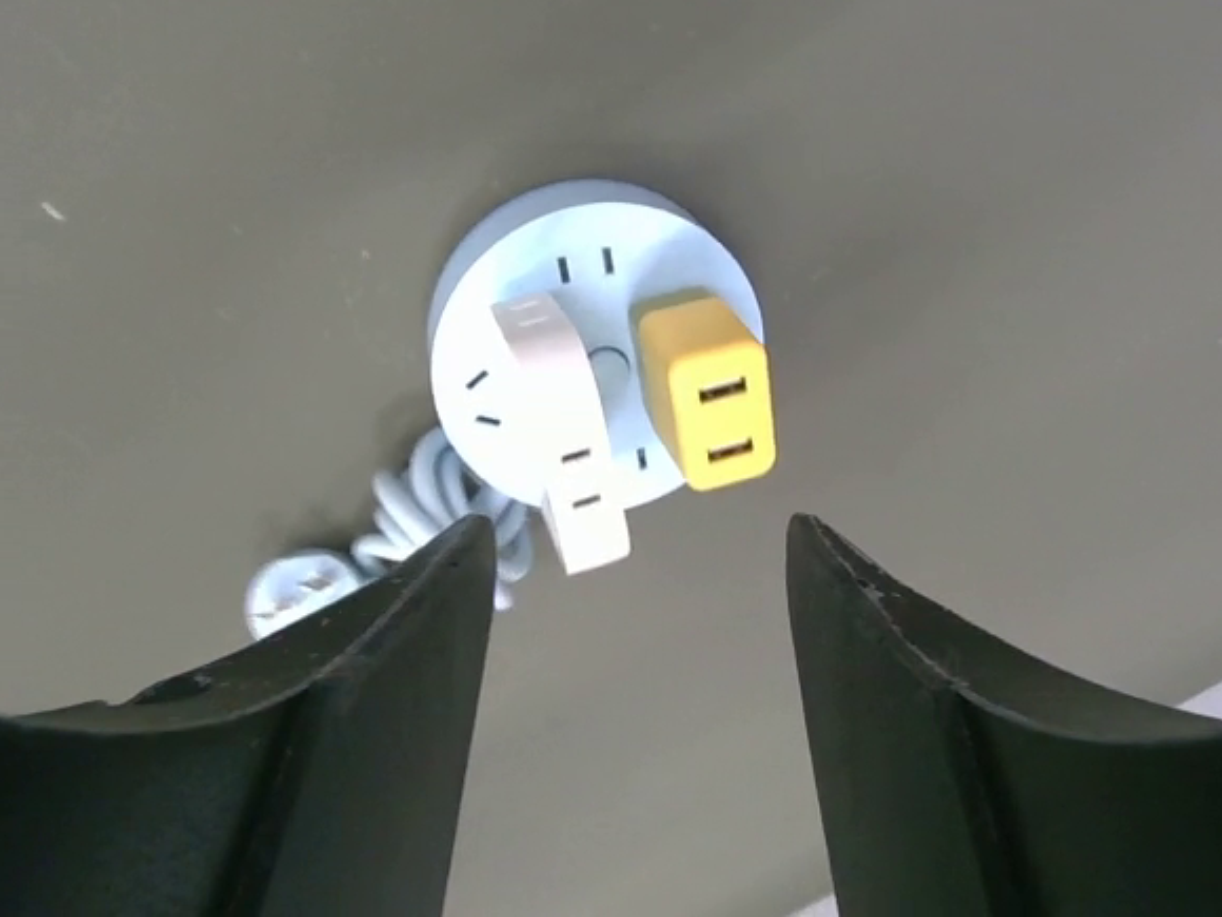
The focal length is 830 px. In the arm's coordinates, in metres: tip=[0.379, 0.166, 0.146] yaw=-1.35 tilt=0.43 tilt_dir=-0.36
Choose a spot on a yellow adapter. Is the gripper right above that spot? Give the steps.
Yellow adapter: pixel (706, 367)
Where the gripper would land: (592, 409)
Error right in the picture ≈ 0.031 m
Error up in the picture ≈ 0.001 m
Picture right, in the arm's axes = (cos(yaw), sin(yaw)) = (cos(-1.35), sin(-1.35)) = (0.219, -0.976)
Picture up, in the arm's axes = (-sin(yaw), cos(yaw)) = (0.976, 0.219)
Move = error right · picture right + error up · picture up = 0.031 · (0.219, -0.976) + 0.001 · (0.976, 0.219) = (0.008, -0.030) m
Goal = tip + move = (0.379, 0.166) + (0.008, -0.030) = (0.387, 0.136) m
Length of the move = √(0.008² + (-0.030)²) = 0.031 m
Lined up (within 0.02 m)? 0.031 ≥ 0.02, so no
